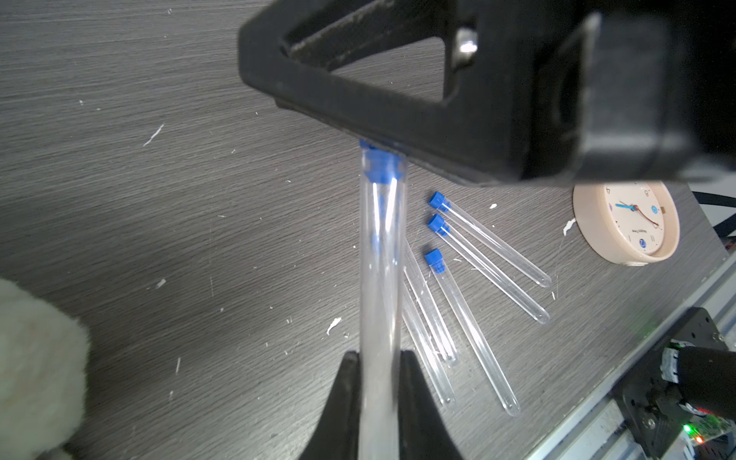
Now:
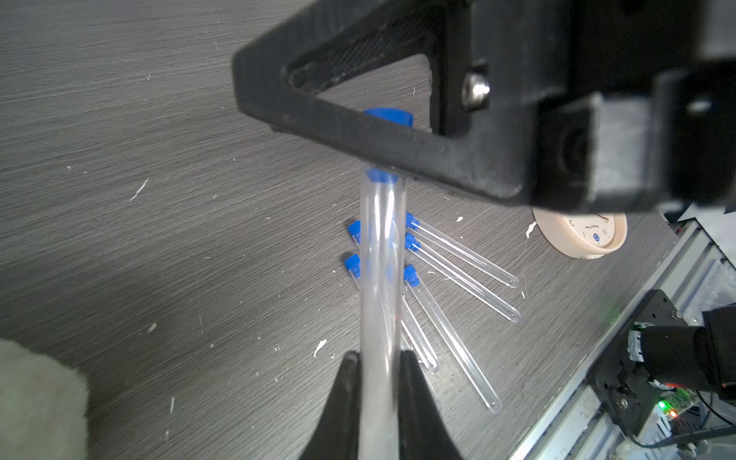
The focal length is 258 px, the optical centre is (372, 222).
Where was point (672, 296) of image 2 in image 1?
[714, 316]
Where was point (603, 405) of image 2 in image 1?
[627, 422]
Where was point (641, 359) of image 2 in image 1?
[675, 379]
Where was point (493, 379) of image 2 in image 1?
[513, 380]
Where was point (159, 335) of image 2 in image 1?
[168, 292]
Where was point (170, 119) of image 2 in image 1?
[191, 61]
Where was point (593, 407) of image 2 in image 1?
[615, 422]
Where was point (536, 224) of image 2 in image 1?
[575, 221]
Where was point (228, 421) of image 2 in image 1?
[234, 389]
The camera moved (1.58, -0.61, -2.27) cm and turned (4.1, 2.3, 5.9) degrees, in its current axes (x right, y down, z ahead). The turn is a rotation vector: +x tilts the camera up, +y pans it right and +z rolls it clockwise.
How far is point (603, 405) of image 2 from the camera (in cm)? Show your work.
In image 1: (627, 422)
Lens distortion: small, but non-square pixels can throw off triangulation
Estimated depth ≈ 29.2 cm
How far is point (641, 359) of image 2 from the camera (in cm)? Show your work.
In image 1: (675, 379)
Lens distortion: small, but non-square pixels can throw off triangulation
Estimated depth ≈ 30.8 cm
